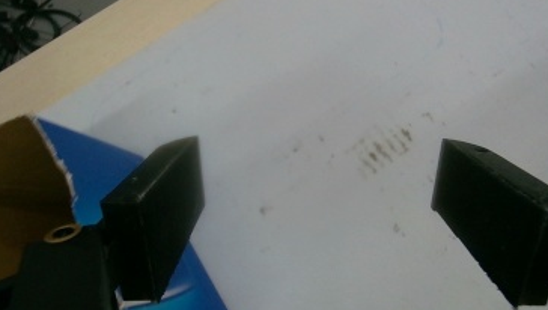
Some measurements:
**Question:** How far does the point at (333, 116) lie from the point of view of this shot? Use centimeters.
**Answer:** Around 37cm.

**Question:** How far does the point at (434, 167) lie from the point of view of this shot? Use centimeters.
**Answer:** Around 35cm.

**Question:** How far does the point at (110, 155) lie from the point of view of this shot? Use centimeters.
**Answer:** Around 30cm.

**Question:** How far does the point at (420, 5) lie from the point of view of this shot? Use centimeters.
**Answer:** Around 38cm.

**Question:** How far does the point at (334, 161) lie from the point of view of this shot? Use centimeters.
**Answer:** Around 36cm.

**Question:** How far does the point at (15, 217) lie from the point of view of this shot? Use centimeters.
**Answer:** Around 29cm.

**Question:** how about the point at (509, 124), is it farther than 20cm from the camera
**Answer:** Yes.

